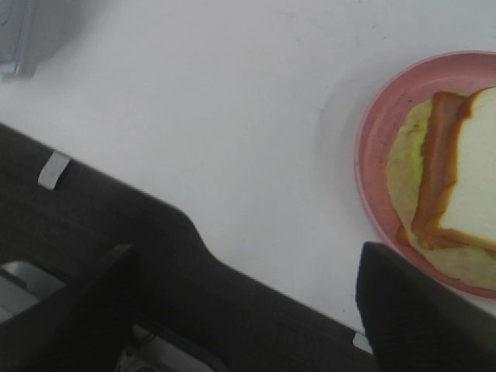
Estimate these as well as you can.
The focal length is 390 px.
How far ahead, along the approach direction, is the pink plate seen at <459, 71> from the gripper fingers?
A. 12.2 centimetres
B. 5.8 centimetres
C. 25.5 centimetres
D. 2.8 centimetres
C
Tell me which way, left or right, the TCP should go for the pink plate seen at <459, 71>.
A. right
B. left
A
